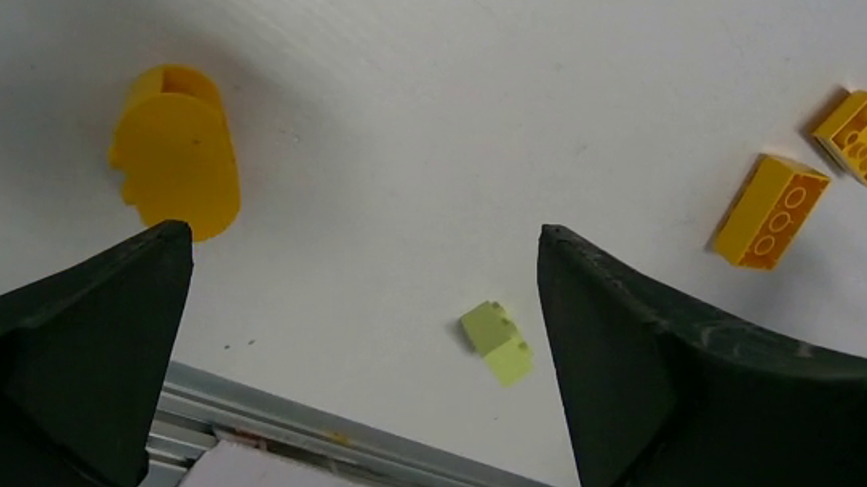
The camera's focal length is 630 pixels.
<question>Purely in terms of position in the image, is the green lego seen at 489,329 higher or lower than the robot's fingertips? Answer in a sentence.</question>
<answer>The green lego seen at 489,329 is lower in the image.</answer>
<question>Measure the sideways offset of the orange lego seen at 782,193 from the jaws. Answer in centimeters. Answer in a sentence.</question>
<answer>The lateral shift required before the jaws line up with the orange lego seen at 782,193 is 22.4 centimeters right.</answer>
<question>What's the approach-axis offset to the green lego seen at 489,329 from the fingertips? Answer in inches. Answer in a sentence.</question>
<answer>Depth-wise, along the approach, the green lego seen at 489,329 lies in front of the fingers by 2.5 inches.</answer>
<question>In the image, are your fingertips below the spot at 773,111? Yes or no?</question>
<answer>Yes.</answer>
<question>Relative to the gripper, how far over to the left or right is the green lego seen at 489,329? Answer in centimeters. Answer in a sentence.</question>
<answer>The horizontal offset in the image from the tool tip to the green lego seen at 489,329 is 6.1 centimeters right.</answer>
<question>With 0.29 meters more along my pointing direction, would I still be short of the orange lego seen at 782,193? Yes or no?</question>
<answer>no</answer>
